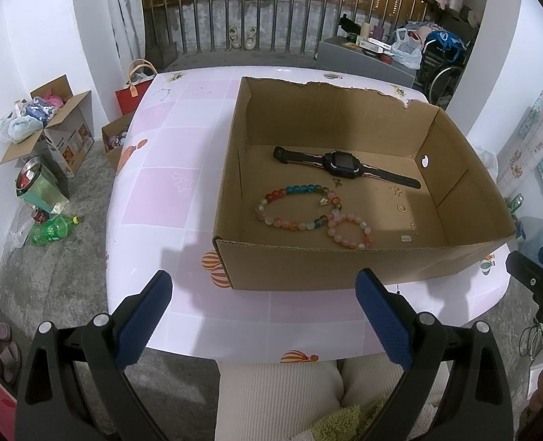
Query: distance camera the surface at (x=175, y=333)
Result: That's 19.0 centimeters.
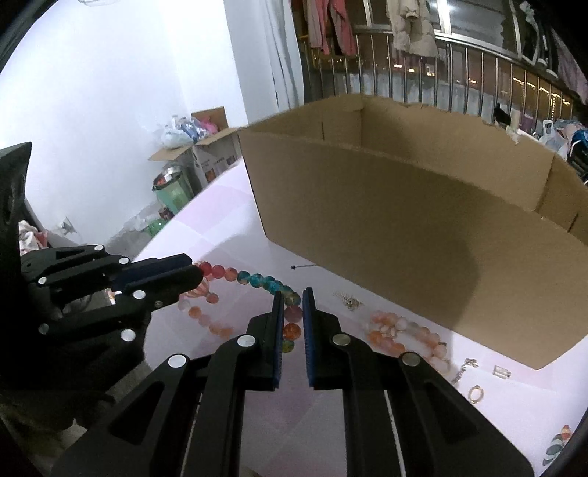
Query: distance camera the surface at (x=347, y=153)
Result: That's 11.0 centimeters.
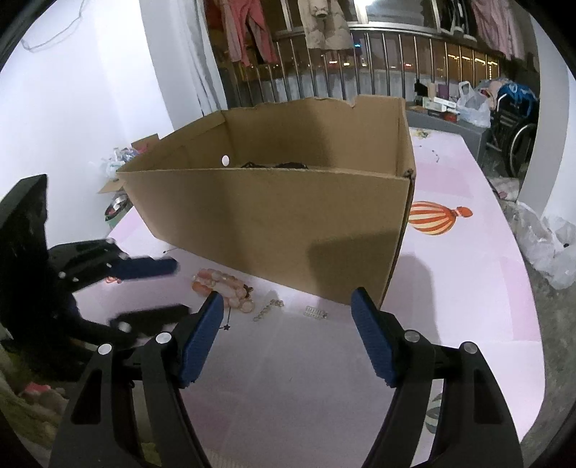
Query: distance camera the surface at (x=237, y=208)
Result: That's 13.6 centimeters.
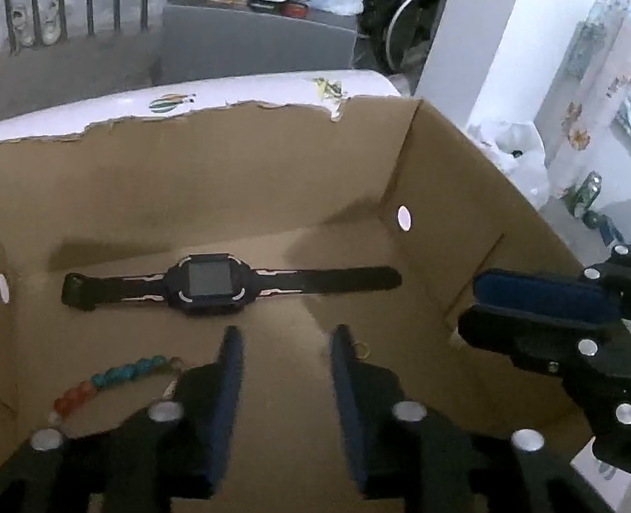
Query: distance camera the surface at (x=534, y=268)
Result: That's 20.3 centimeters.
